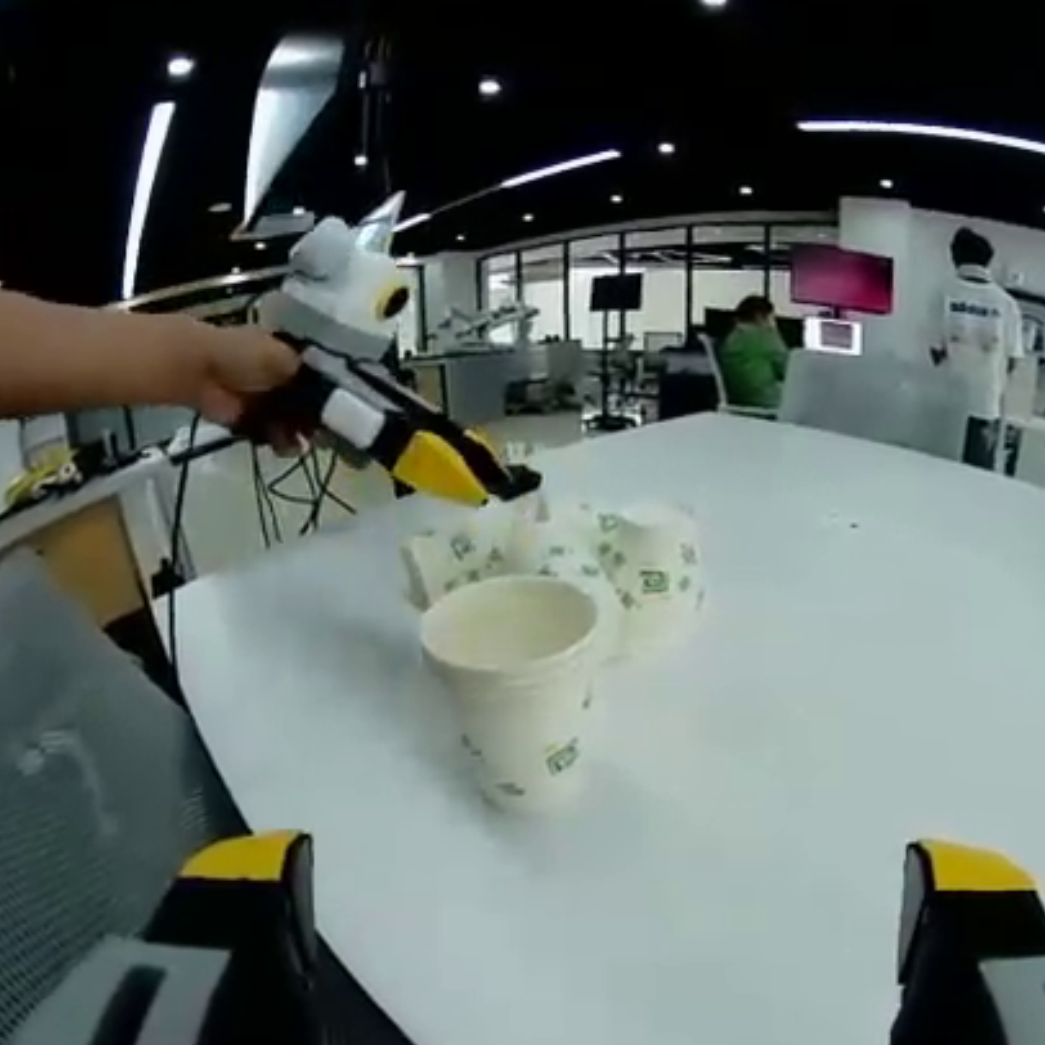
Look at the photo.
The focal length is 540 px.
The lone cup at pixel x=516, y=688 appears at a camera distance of 19.7cm.
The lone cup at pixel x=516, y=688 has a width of 6.1cm.
